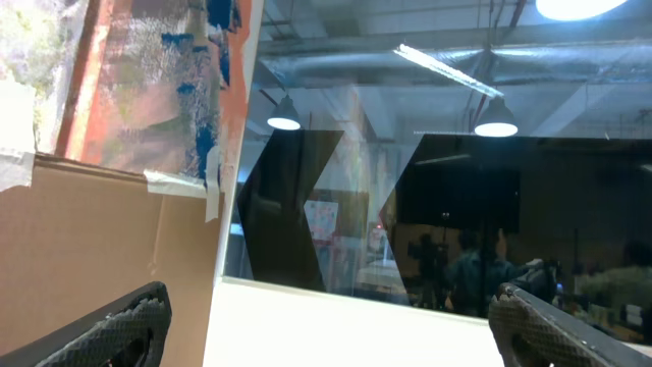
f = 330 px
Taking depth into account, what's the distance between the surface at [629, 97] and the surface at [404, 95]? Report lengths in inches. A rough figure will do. 19 inches
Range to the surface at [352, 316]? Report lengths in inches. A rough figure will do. 30 inches
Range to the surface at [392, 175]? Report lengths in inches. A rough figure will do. 32 inches
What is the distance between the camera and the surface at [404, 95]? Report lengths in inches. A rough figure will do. 33 inches
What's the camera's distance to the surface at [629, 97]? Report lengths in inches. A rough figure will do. 28 inches
